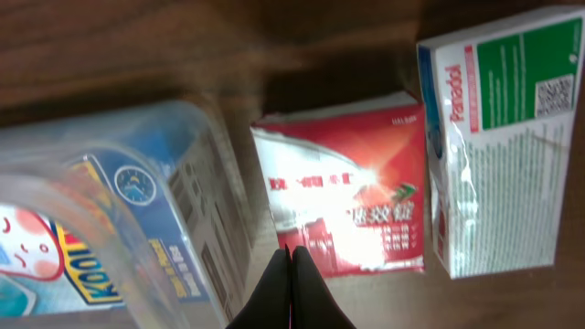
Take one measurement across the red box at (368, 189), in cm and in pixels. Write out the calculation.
Physical size ~ 6.7 cm
Edge pixels: (270, 207), (422, 180)
Size in the image = sqrt((422 - 270)**2 + (207 - 180)**2) = 154 px
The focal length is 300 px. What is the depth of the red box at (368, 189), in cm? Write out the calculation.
Distance from the camera = focal length * physical size / size in the image = 300 * 6.7 / 154 = 13.1 cm
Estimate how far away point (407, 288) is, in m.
0.20
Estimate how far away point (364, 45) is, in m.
0.13
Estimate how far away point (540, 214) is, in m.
0.13
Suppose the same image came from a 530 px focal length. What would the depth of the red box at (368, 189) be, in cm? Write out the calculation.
Distance from the camera = focal length * physical size / size in the image = 530 * 6.7 / 154 = 23.1 cm
